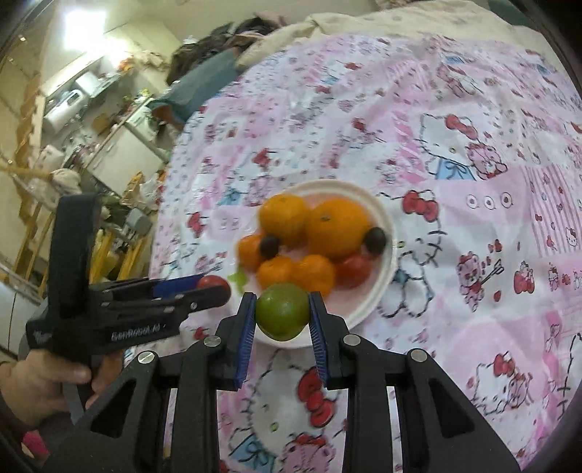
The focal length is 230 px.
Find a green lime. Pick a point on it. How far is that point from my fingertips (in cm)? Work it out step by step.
Where the fingertips would meet: pixel (283, 304), depth ≈ 12.9 cm
Green lime: pixel (282, 316), depth ≈ 10.6 cm
Forward = object depth - fingertip depth = 10.6 - 12.9 = -2.3 cm
Right of the fingertips ≈ -0.1 cm
Down from the fingertips ≈ 0.0 cm
Distance = √(forward² + right² + down²) = √((-2.3)² + (-0.1)² + 0.0²) = 2.3 cm
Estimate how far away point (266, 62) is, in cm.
51.0
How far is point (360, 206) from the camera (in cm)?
21.2
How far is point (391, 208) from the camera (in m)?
0.211
